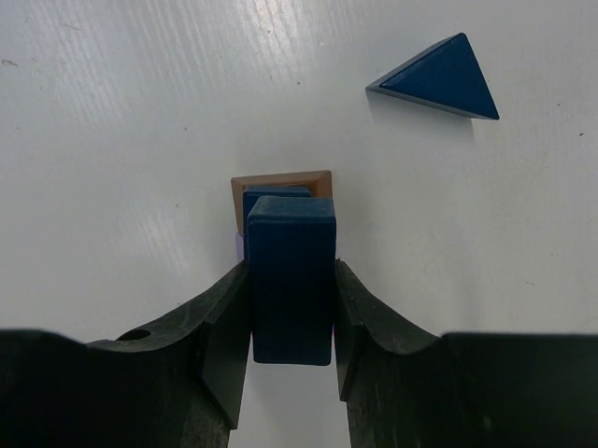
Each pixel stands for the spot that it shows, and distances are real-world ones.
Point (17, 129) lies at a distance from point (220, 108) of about 10.1 cm.
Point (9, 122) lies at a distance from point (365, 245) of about 19.2 cm.
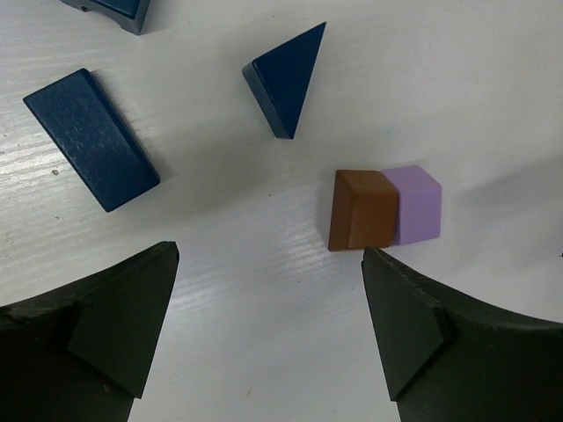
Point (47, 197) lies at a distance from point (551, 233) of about 35.8 cm.
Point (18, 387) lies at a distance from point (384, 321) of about 10.0 cm.
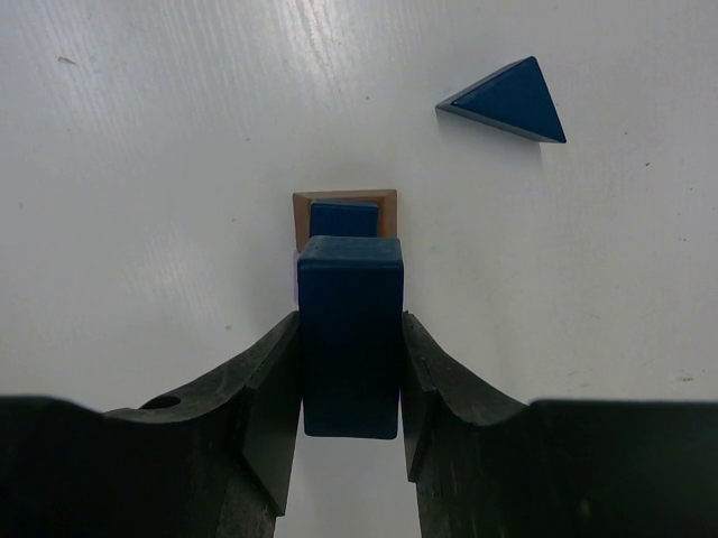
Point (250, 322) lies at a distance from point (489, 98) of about 16.4 cm.
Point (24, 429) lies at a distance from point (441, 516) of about 6.2 cm.
